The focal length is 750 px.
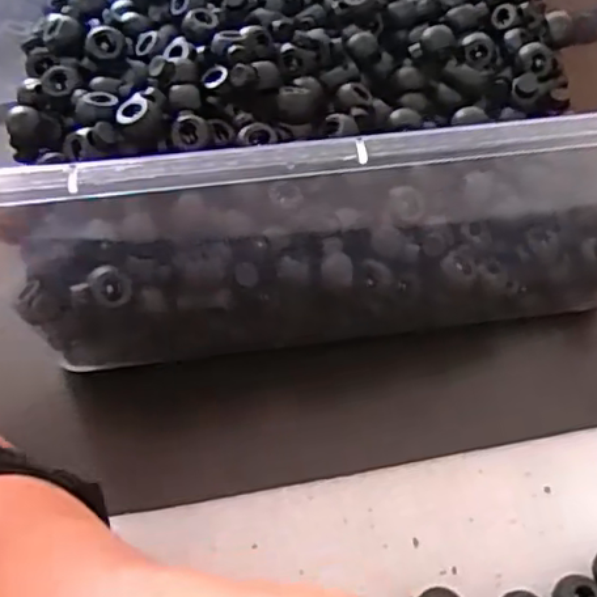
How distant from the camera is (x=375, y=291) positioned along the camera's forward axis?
0.987 ft

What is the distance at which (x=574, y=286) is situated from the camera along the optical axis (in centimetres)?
32.2

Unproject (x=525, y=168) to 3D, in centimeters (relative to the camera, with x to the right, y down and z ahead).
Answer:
(10.4, -6.1, 33.0)

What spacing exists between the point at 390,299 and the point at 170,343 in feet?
0.302

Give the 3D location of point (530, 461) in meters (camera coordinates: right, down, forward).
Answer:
(0.092, 0.062, 0.293)

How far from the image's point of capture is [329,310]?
12.14 inches

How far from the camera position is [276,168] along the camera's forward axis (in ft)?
0.663

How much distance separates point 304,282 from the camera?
0.292 metres

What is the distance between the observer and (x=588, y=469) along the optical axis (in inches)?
11.46

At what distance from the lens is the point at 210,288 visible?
286 millimetres

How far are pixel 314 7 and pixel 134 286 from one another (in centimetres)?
18.3

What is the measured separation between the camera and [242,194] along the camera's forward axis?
29.3cm

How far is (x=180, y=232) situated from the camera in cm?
29.5

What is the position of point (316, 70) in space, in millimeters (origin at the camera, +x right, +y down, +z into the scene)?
(9, -106, 334)
